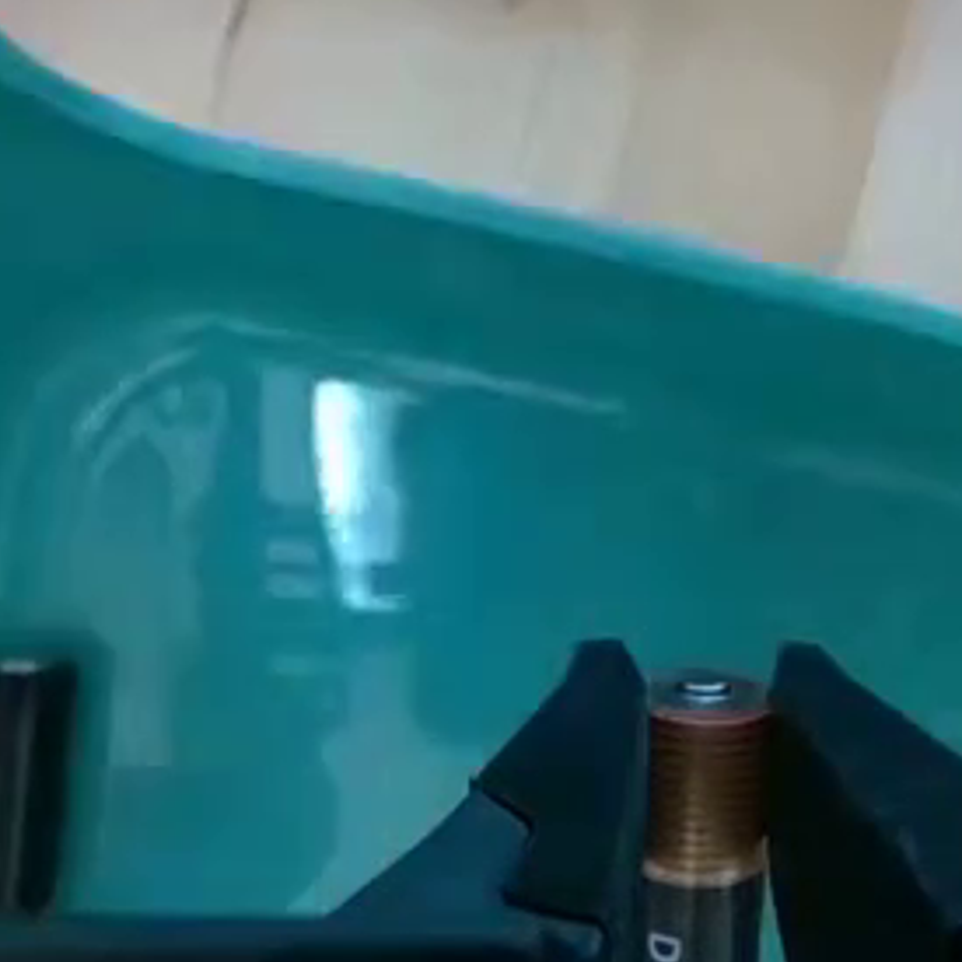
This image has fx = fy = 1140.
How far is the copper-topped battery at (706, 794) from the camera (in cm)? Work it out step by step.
Physical size ≈ 1.7 cm
Edge pixels: (704, 883), (709, 674)
Size in the image = sqrt((709 - 704)^2 + (883 - 674)^2) = 209 px
Depth = focal length * physical size / size in the image = 1140 * 1.7 / 209 = 9.3 cm
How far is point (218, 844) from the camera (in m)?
0.15
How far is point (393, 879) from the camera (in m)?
0.07
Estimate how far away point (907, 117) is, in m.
0.16
